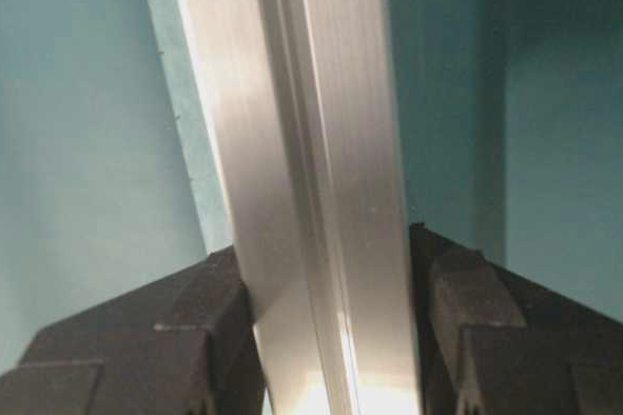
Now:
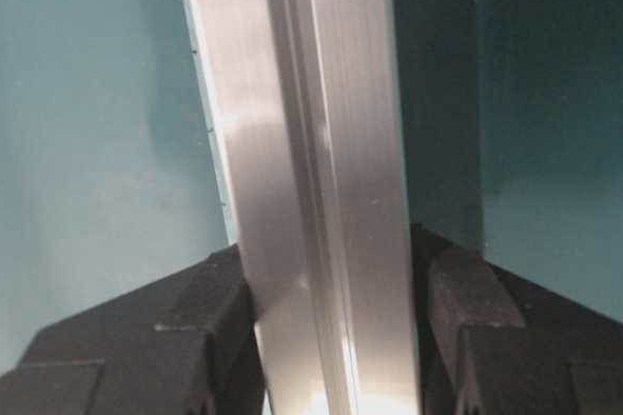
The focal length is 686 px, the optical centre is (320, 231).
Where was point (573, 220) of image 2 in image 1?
[482, 178]
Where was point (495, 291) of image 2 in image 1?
on the gripper
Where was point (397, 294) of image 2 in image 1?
moved
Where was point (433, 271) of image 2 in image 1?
on the gripper
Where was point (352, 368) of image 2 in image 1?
moved
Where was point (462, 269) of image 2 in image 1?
on the gripper
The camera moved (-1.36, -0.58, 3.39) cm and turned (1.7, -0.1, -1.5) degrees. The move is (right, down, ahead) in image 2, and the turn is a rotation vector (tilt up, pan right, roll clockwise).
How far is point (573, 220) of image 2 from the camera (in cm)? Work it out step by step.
In image 1: (482, 178)
Lens distortion: small
Corrected for the turn = (482, 178) rotated by (-1.7, 0.1, 1.5) degrees = (484, 203)
Disparity in x = 484 − 573 = -89 px
Pixels from centre = 484 − 320 = 164 px
Depth = (focal length × move right − pixels from centre × move ahead) ÷ disparity = (686 × (-1.36) − 164 × 3.39) ÷ (-89) = (-932.96 − 555.96) ÷ (-89) = -1488.92 ÷ (-89) = 16.7 cm
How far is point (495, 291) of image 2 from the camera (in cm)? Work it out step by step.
In image 1: it moves with the camera, so can't triangulate
Estimated depth ≈ 10.6 cm
